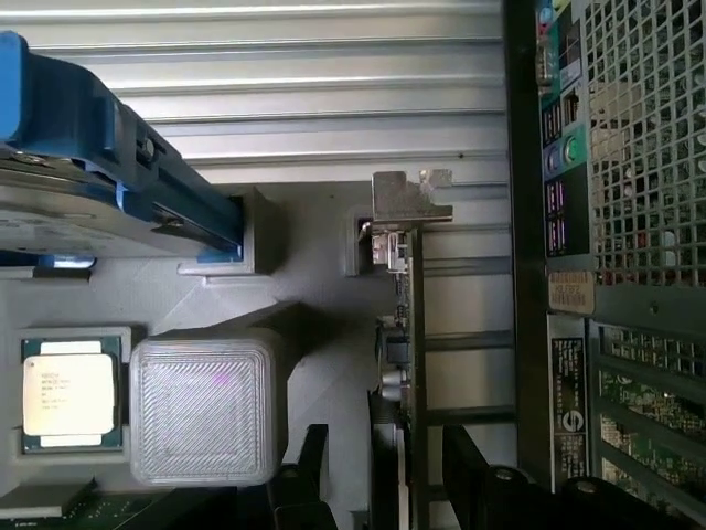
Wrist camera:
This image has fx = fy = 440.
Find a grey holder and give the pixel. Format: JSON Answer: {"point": [298, 254]}
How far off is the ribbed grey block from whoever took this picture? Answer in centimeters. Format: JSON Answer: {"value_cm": 8.0}
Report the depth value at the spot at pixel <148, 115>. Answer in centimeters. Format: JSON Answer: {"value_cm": 22.9}
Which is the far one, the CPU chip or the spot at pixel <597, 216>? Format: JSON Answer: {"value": "CPU chip"}
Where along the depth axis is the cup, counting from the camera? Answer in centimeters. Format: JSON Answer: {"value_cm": null}
